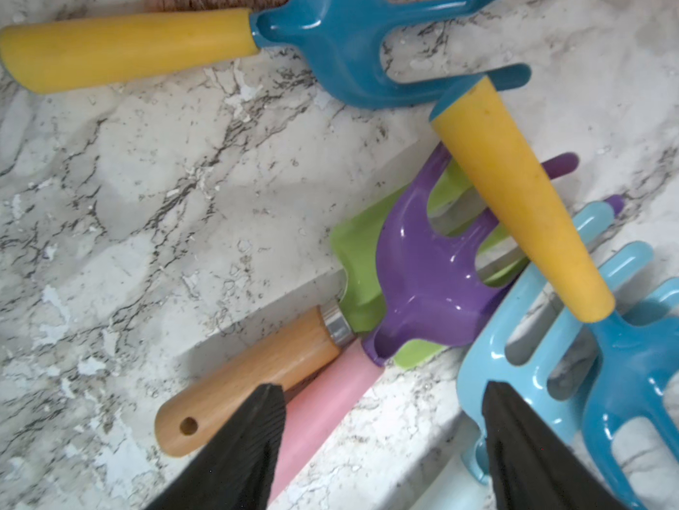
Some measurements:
<question>What's the spacing between the jaw tips and the wooden handle at (298, 348), in cm? Leave out the unit.</question>
<answer>5.0</answer>
<question>How far apart are the fingertips and the yellow handle at (72, 54), in cm? Leave out the unit.</question>
<answer>17.1</answer>
